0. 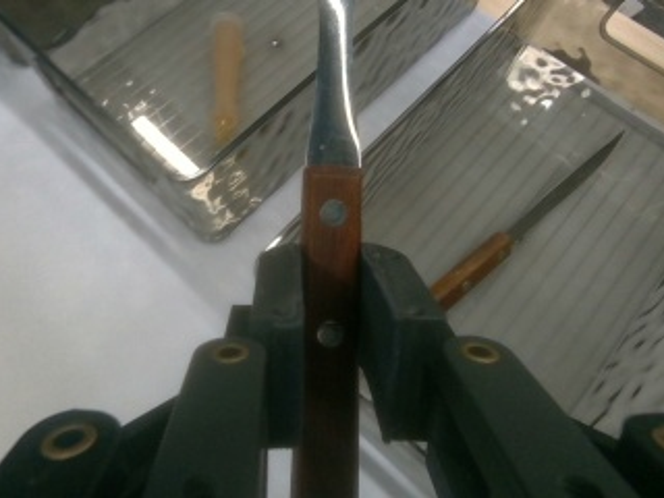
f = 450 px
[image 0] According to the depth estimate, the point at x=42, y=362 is 21.7 centimetres from the camera.
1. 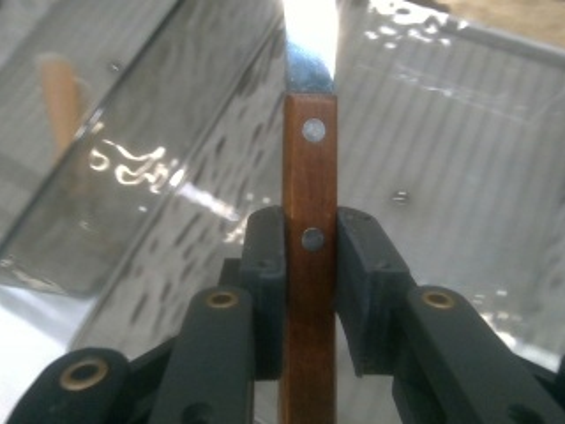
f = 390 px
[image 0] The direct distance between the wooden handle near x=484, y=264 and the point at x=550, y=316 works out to 4.6 centimetres.
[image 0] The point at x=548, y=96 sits 30.4 centimetres from the camera.
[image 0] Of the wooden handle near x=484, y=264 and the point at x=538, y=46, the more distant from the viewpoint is the point at x=538, y=46.
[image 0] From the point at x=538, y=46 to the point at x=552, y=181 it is 10.1 centimetres.
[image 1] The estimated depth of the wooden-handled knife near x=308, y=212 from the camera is 8.2 centimetres.
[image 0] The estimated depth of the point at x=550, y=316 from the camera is 25.4 centimetres.
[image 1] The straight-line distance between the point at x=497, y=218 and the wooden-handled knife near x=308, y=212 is 15.8 centimetres.
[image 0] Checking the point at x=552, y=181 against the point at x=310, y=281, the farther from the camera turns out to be the point at x=552, y=181.
